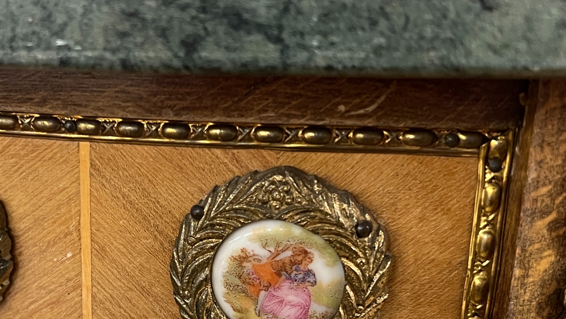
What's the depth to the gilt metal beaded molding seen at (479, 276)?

0.294 m.

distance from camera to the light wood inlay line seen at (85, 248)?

0.314 m.

